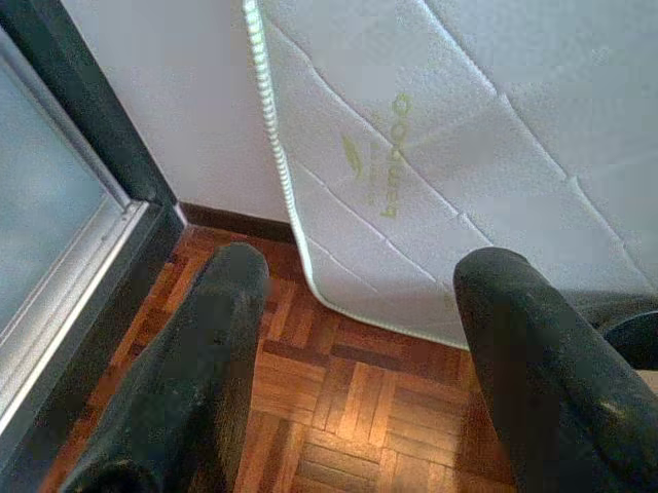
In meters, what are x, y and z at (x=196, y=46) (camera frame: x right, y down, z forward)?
(-0.166, -0.247, 0.510)

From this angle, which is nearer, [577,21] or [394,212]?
[577,21]

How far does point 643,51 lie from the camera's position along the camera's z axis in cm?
26.2

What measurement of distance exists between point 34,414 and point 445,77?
74.5 centimetres

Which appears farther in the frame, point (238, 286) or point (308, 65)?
point (308, 65)

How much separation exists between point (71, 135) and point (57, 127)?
2.4 centimetres

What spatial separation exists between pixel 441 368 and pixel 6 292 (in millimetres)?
718

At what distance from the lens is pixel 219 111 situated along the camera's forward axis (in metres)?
0.598

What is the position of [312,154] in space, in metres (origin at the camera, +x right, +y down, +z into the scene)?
(-0.020, -0.095, 0.431)

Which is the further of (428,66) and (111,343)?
(111,343)

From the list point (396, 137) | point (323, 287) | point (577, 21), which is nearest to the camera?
point (577, 21)

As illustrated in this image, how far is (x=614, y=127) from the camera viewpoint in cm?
31.0

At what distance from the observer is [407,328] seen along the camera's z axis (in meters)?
0.730

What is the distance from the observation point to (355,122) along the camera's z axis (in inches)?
14.85

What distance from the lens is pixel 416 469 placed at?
24.98 inches

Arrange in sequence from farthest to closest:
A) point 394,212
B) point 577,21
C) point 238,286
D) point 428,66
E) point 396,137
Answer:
point 394,212, point 396,137, point 428,66, point 577,21, point 238,286

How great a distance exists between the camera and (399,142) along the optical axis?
0.381 meters

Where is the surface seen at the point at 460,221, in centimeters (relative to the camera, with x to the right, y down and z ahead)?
(14.0, -2.7, 45.2)

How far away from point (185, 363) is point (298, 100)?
13.62 inches

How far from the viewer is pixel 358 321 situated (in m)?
0.767

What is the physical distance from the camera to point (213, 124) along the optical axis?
62.9 cm

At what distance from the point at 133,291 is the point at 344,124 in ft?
1.972

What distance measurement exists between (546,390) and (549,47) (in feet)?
0.933
